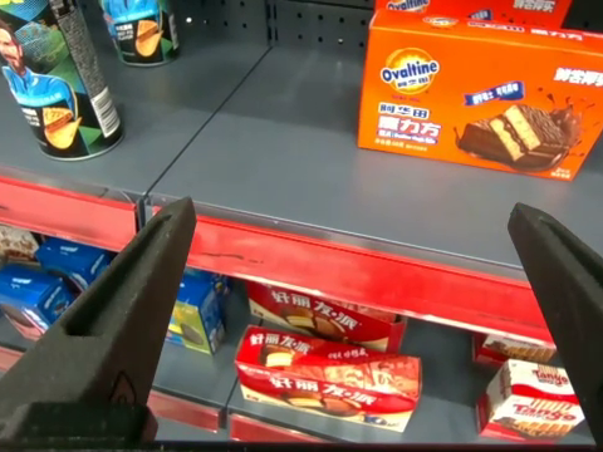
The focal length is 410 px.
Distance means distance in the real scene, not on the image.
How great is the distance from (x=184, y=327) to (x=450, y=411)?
1.305ft

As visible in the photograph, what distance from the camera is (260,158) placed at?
33.6 centimetres

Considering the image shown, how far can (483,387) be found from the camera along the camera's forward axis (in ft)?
1.948

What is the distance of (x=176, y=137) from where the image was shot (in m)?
0.358

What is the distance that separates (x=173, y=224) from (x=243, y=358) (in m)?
0.454

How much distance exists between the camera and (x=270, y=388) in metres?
0.557

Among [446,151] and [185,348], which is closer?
[446,151]

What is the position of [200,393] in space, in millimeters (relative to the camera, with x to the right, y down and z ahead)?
(-144, 241, 603)

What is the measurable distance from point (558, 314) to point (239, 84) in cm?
38.9

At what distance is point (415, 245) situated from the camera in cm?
27.0

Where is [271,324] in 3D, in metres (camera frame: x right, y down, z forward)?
(-0.045, 0.155, 0.658)

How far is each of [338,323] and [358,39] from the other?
0.380 metres

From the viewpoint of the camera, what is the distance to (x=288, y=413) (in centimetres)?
58.1

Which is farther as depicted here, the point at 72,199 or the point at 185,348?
the point at 185,348

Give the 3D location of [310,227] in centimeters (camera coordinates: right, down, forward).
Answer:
(0.7, 0.1, 28.2)

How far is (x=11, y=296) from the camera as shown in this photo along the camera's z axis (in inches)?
22.16

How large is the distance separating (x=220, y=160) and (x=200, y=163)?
1.6cm

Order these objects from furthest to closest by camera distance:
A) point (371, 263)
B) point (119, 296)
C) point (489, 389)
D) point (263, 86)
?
point (489, 389)
point (263, 86)
point (371, 263)
point (119, 296)

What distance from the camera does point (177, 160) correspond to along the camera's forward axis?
33.5 centimetres

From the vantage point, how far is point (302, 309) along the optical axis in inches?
24.31

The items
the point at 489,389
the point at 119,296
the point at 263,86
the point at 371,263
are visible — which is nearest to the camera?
the point at 119,296
